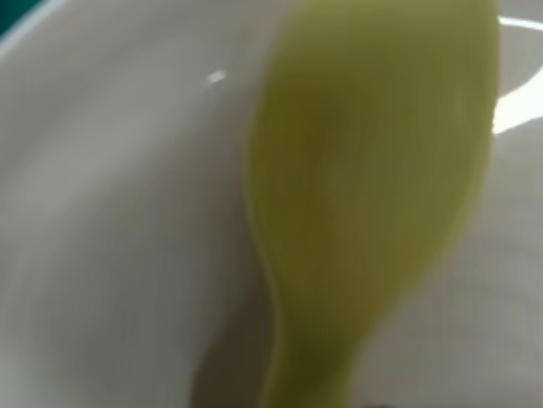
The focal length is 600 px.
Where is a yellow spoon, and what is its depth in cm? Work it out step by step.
Position in the image: (373, 125)
Endpoints: (252, 223), (438, 257)
Size in the image = sqrt((438 - 252)**2 + (257 - 223)**2) = 189 px
Actual size ~ 2.8 cm
Distance = focal length * actual size / size in the image = 600 * 2.8 / 189 = 8.9 cm
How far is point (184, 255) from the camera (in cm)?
9.6
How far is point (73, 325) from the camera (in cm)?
9.5
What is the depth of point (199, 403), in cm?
9.8
